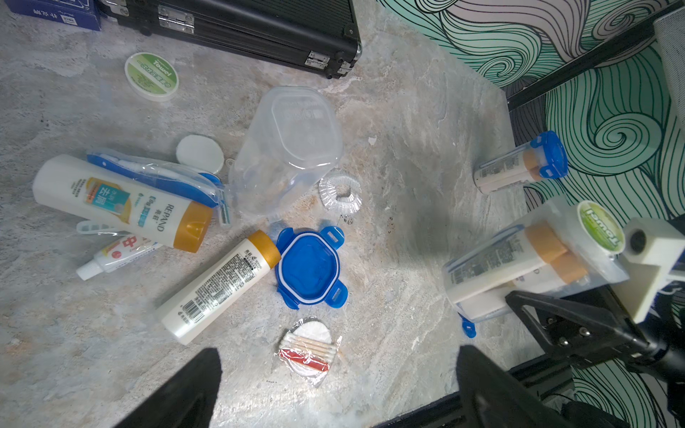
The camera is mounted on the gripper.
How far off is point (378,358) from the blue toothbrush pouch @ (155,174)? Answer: ~33.5cm
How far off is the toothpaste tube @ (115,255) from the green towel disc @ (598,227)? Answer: ~41.1cm
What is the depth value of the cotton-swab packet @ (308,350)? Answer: ~28.8cm
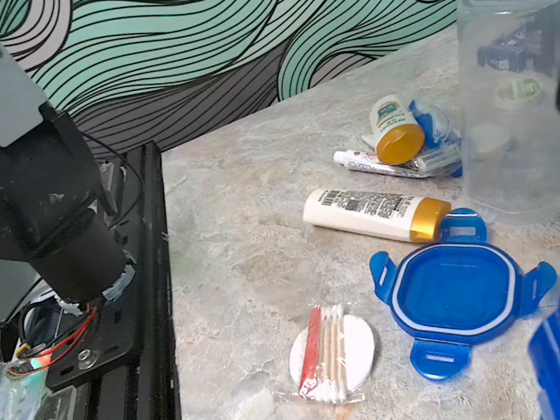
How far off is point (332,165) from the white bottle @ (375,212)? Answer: ~13.7cm
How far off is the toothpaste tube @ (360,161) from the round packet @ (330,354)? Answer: ~20.7cm
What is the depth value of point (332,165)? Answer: ~46.7cm
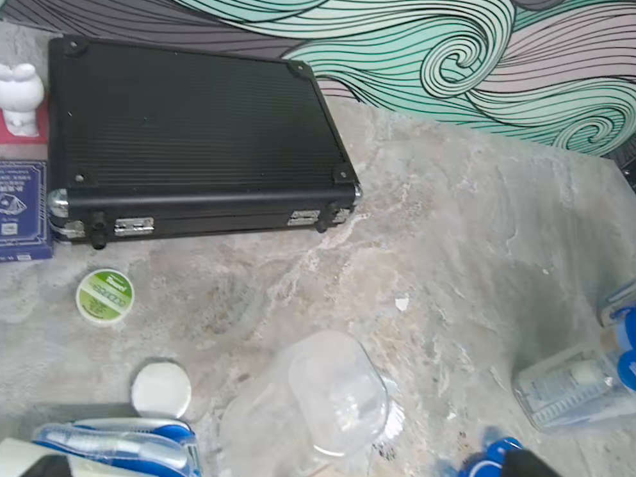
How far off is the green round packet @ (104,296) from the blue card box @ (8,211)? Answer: ~10.5cm
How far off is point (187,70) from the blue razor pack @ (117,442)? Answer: ~33.9cm
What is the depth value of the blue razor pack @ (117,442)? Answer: ~28.0cm
